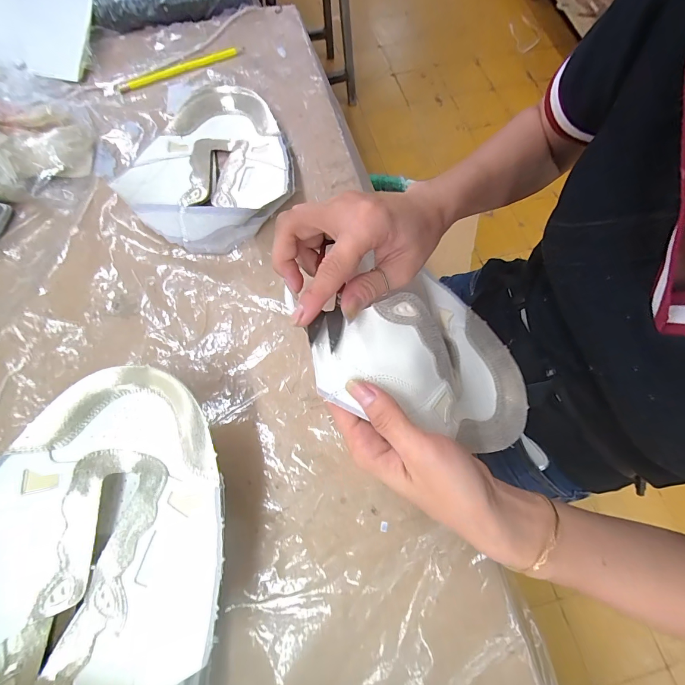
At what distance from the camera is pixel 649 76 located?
193 millimetres

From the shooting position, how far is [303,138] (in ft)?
1.335

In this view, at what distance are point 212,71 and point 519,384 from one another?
535 millimetres

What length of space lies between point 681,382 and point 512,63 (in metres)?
1.920

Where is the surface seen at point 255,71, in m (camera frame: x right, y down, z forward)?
(-0.114, -0.358, 0.446)

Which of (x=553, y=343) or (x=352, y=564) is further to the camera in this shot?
(x=553, y=343)

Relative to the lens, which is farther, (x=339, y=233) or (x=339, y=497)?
(x=339, y=497)

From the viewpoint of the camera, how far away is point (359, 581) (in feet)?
0.831

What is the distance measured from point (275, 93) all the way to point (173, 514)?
1.606 feet

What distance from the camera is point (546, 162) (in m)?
0.333

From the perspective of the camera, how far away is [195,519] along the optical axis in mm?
234

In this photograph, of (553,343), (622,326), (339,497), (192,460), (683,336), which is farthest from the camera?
(553,343)

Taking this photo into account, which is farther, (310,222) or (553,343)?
(553,343)

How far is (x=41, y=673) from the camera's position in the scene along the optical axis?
21.4 centimetres

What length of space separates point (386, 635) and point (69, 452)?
0.879 feet

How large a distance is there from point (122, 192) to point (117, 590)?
0.345m

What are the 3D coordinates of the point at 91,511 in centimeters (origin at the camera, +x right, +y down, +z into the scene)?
(-17.5, 11.8, 23.5)

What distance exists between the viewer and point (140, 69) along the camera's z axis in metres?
0.445

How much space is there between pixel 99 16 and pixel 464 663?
0.818m

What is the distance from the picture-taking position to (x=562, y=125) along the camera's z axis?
0.283m

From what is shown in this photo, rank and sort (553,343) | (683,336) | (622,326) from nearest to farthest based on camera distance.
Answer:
(683,336), (622,326), (553,343)

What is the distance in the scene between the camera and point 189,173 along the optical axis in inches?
14.97

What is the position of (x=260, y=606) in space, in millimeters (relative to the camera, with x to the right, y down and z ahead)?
(-61, 196, 251)
